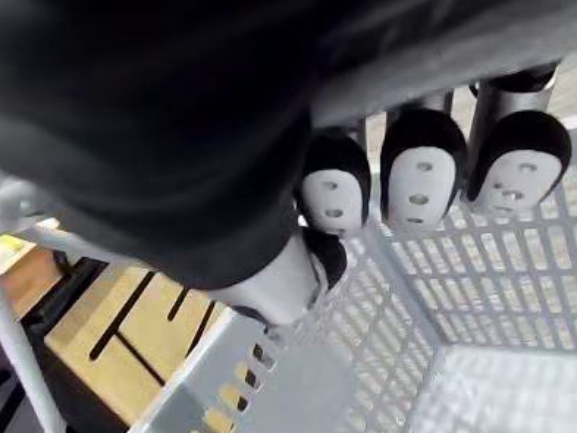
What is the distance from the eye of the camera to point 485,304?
32.1 cm

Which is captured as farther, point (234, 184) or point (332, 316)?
point (332, 316)

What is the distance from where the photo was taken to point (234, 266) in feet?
0.254

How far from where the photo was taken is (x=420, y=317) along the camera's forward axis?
0.359 meters

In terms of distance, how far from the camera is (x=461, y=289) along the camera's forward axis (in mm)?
324

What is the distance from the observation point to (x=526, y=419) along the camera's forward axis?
0.960ft

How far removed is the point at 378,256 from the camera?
0.331 metres

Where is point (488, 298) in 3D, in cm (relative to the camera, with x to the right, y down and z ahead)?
(14.9, 6.1, 31.5)

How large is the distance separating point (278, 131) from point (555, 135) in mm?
64

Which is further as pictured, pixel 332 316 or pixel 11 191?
pixel 332 316

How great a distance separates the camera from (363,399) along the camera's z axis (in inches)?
12.21

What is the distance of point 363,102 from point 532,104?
59 millimetres

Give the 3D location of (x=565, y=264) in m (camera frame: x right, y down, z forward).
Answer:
(0.175, 0.030, 0.262)

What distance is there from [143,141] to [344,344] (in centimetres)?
27.2

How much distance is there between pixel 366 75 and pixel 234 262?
1.44 inches

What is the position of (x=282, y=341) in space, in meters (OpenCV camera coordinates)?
(-0.003, 0.075, 0.265)

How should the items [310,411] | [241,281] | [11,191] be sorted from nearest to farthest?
[241,281] → [11,191] → [310,411]

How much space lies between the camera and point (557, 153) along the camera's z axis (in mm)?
89

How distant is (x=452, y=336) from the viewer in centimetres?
36.2

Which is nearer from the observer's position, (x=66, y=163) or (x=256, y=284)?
(x=66, y=163)

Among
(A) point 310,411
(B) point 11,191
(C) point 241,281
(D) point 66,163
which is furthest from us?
(A) point 310,411

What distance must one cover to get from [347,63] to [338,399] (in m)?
0.277
